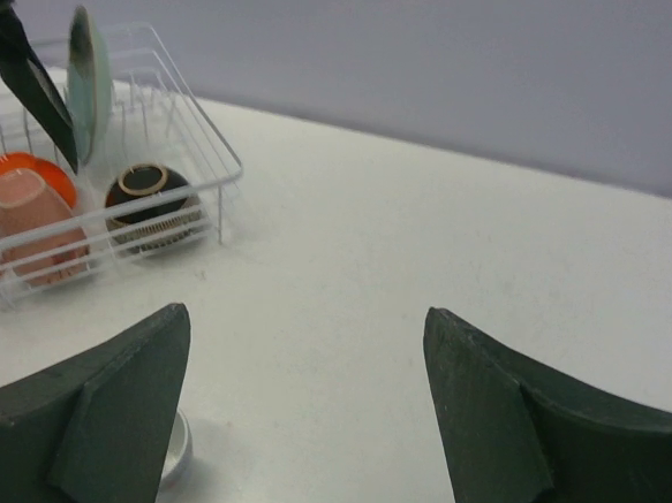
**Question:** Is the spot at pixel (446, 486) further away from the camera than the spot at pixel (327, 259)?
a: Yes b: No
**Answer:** b

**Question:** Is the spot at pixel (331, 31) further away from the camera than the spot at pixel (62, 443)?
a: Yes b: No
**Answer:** a

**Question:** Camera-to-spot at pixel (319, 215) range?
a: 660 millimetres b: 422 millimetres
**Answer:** a

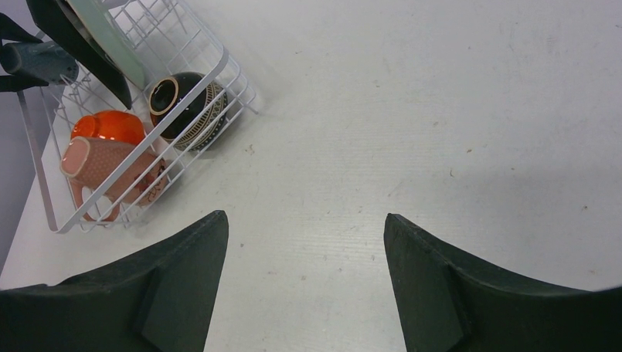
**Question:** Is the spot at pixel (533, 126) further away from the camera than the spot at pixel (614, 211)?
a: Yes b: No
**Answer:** a

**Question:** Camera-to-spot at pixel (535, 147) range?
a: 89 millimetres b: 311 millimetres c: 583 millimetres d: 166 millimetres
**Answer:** b

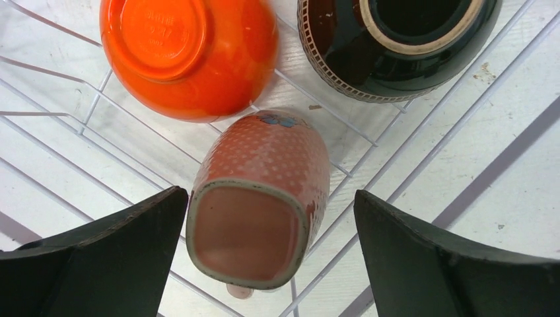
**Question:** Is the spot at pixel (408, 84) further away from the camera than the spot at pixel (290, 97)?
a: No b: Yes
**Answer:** a

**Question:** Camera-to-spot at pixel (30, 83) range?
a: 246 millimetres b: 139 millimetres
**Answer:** a

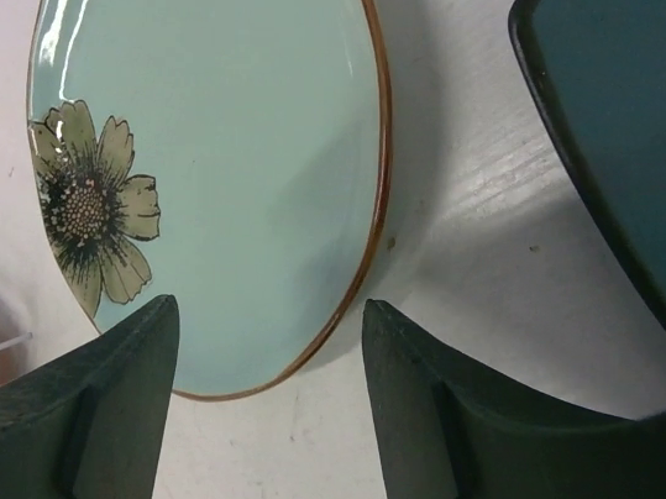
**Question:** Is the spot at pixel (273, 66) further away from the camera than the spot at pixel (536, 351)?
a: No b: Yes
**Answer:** b

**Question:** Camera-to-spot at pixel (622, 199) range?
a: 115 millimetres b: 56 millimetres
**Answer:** a

